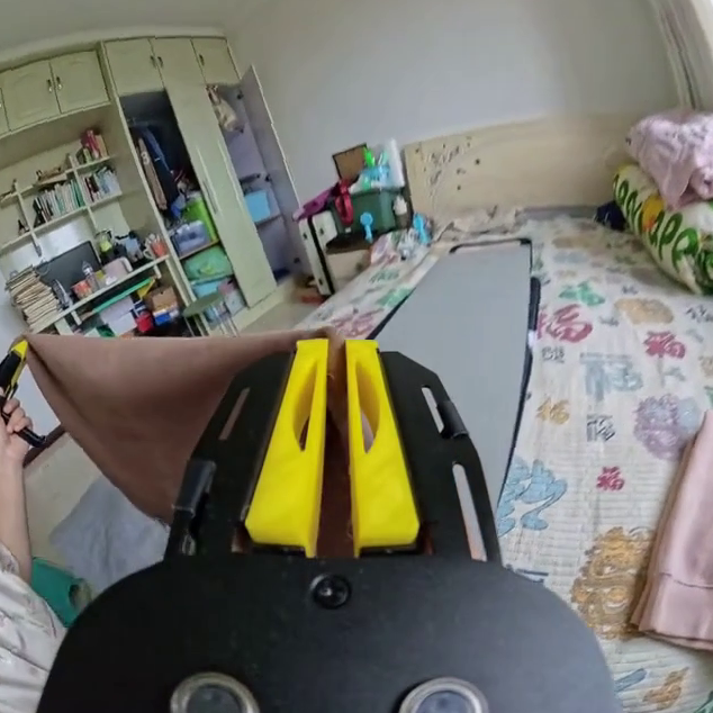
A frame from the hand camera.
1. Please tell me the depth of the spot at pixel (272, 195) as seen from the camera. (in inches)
The camera is 144.3 inches from the spot at pixel (272, 195).
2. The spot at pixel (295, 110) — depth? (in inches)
Around 112.3 inches.
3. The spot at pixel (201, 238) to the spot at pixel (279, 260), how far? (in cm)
Close to 125.4 centimetres.
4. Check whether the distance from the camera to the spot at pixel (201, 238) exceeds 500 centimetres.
no
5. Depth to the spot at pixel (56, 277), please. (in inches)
81.0 inches or so.
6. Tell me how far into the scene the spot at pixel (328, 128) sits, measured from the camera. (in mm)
The depth is 2860 millimetres.
